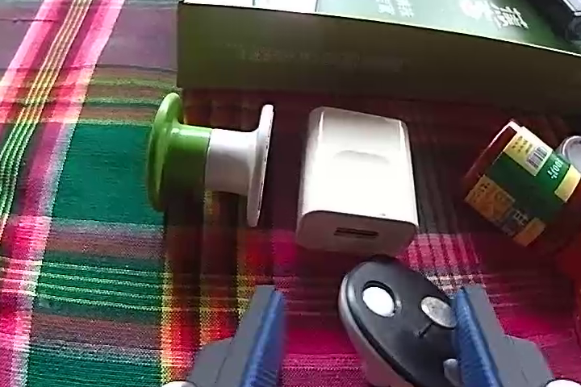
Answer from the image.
Relative to the camera, the white charger block @ column 355, row 187 sits at a depth of 13.6 centimetres.
The true width of the white charger block @ column 355, row 187 is 3.2 centimetres.
